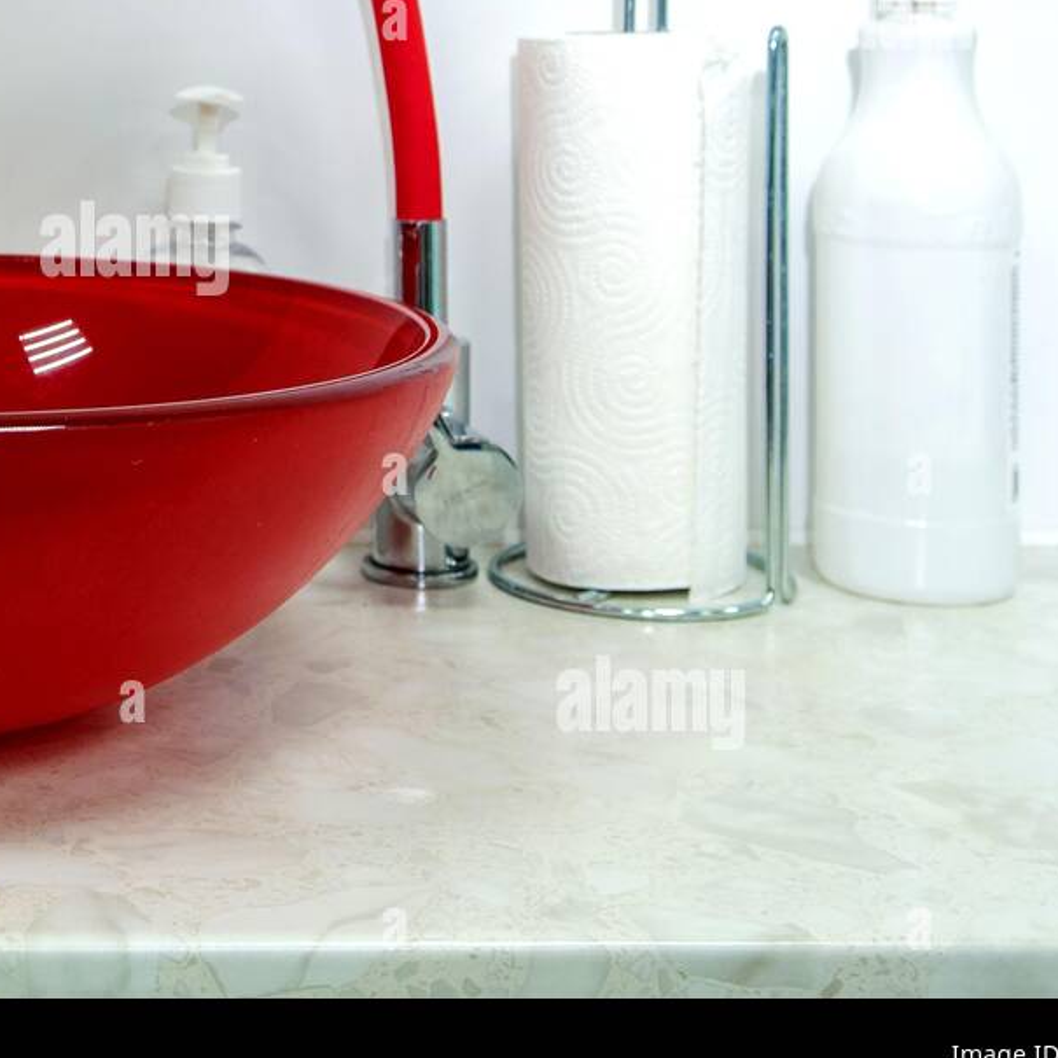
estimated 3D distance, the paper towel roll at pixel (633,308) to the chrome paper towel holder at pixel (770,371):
0.08 metres
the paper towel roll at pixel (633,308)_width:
0.10 metres
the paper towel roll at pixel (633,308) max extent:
0.23 metres
